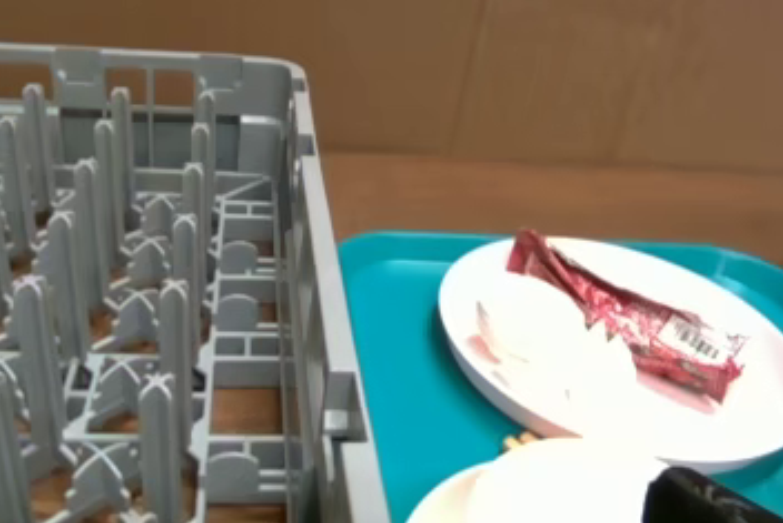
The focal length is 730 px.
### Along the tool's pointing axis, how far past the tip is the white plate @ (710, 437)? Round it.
7 in

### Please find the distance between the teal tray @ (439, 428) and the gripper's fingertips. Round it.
10 in

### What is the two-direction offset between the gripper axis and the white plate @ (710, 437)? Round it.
8 in to the right; 6 in down

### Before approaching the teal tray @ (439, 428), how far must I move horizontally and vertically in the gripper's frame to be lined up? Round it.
3 in to the right; 6 in down

